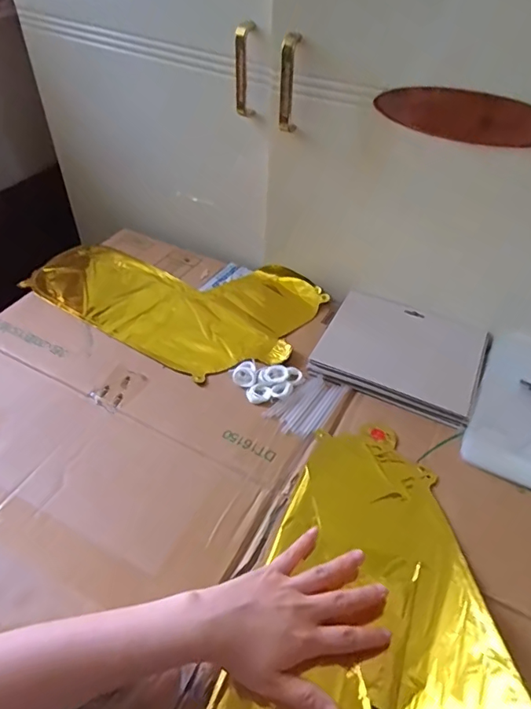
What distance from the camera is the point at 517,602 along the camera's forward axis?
1.450 feet

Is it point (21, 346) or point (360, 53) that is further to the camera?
point (21, 346)

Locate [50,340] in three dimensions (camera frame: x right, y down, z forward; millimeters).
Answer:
(-280, -18, 652)

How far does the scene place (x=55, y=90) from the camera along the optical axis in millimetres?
923

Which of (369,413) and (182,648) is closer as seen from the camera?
(182,648)

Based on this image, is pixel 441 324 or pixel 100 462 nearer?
pixel 100 462

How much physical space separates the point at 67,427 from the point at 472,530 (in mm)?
435

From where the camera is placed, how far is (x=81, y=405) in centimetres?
57.5

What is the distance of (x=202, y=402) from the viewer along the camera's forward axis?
0.59 m

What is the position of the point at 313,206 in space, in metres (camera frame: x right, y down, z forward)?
(0.066, -0.204, 0.691)

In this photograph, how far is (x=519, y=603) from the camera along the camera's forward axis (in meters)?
0.44

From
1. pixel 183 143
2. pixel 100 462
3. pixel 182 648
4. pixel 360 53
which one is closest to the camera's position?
pixel 182 648

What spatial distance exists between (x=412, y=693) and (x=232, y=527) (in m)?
0.20

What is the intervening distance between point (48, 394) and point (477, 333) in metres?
0.55

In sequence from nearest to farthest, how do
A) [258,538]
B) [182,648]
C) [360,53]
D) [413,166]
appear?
[182,648] → [258,538] → [360,53] → [413,166]

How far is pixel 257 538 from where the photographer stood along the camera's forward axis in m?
0.47

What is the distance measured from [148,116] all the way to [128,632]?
1.02m

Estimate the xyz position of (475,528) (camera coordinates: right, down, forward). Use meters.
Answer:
(0.206, 0.170, 0.490)

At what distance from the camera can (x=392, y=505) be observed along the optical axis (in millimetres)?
500

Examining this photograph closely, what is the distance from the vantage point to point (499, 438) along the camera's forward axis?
67.1cm

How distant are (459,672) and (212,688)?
191 millimetres

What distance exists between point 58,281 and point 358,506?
0.54 metres

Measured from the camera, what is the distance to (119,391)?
0.59 meters
